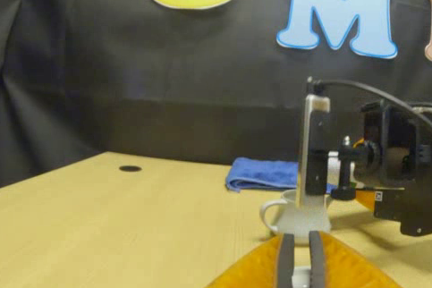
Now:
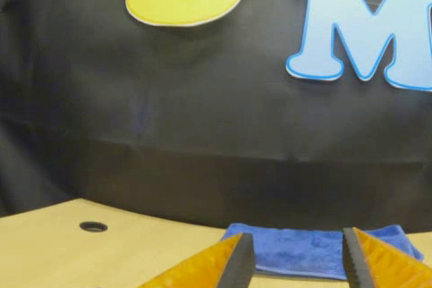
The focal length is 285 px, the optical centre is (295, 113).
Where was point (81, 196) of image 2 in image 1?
[108, 149]
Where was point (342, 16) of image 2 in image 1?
[319, 1]
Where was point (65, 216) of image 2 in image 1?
[98, 165]
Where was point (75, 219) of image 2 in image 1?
[110, 166]
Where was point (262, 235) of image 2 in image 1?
[259, 164]
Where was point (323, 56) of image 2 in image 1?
[304, 31]
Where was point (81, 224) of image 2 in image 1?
[120, 168]
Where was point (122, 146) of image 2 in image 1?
[150, 103]
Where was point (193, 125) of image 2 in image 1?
[207, 84]
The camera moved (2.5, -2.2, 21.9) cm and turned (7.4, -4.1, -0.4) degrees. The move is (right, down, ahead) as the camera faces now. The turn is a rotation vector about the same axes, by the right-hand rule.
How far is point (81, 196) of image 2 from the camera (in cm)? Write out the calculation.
Match in image 1: (108, 149)
Lens distortion: too large to triangulate
Depth by eye ≈ 55.8 cm
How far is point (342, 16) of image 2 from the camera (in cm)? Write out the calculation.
Match in image 1: (319, 1)
Lens distortion: too large to triangulate
Depth by eye ≈ 64.5 cm
